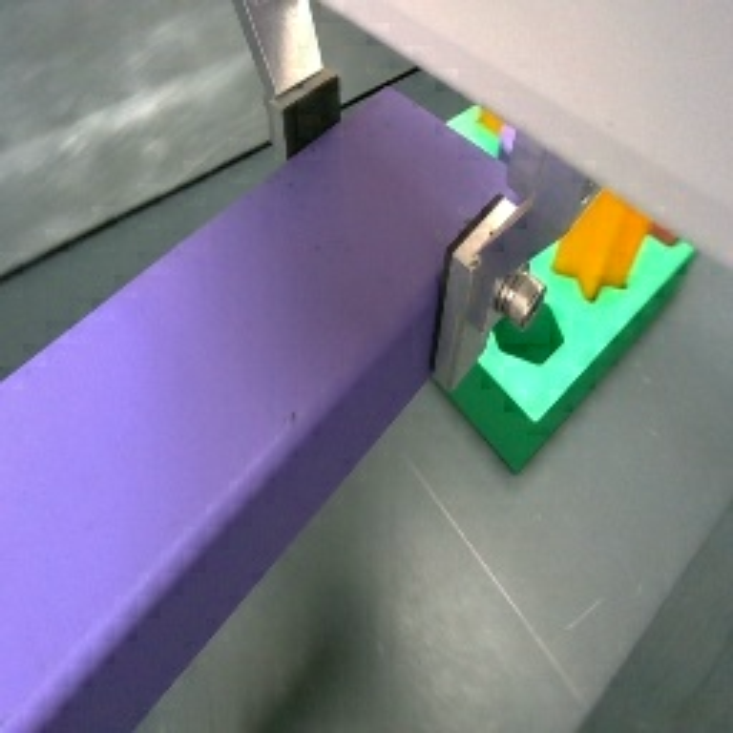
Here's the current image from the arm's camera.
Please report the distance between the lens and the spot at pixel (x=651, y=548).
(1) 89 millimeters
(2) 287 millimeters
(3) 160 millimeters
2

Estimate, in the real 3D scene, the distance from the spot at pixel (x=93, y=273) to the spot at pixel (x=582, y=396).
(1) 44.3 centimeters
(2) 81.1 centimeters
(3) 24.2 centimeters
1

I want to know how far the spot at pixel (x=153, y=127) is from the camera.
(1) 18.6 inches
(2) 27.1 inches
1

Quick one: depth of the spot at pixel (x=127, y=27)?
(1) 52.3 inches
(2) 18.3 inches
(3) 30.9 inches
2

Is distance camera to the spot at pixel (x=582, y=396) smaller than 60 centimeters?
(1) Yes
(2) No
1

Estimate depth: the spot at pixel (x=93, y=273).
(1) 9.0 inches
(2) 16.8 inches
2

